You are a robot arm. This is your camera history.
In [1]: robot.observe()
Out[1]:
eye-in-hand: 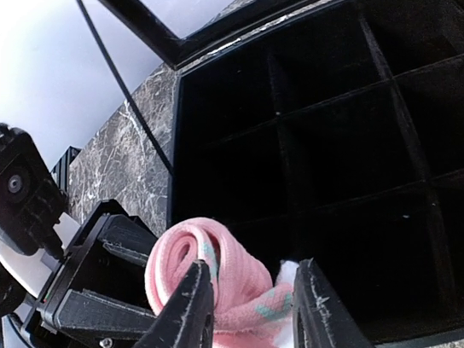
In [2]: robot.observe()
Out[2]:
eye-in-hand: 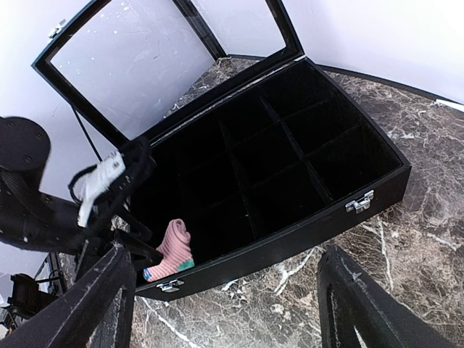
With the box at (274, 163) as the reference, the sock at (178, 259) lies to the left in the picture.
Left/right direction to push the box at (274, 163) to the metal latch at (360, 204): right.
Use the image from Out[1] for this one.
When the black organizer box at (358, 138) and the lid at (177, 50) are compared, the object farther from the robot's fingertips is the lid.
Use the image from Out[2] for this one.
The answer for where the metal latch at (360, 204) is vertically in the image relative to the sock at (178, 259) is up.
